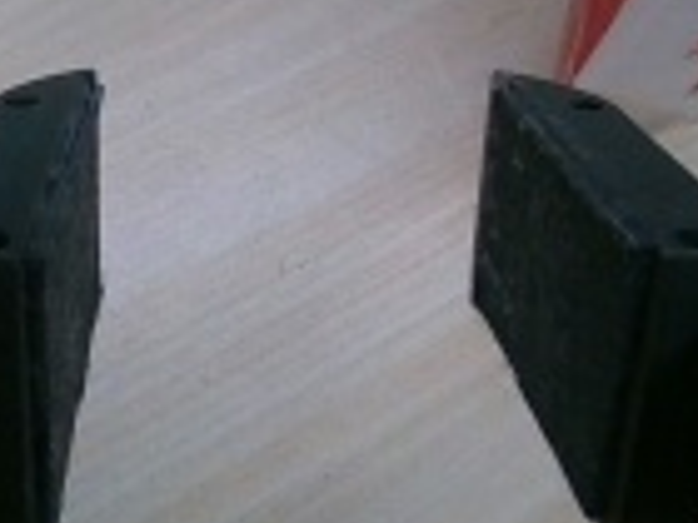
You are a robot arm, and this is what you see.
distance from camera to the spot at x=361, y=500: 6 in
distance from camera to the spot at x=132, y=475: 6 in
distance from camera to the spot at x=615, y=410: 3 in
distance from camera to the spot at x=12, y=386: 3 in
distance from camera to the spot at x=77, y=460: 6 in
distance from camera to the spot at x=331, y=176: 7 in
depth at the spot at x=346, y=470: 6 in
